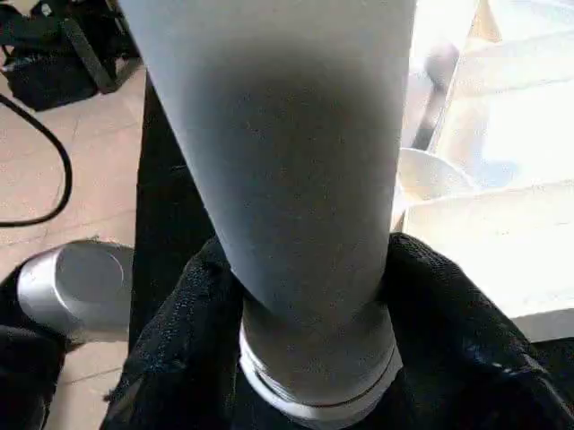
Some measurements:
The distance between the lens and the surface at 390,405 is 16.6 centimeters.
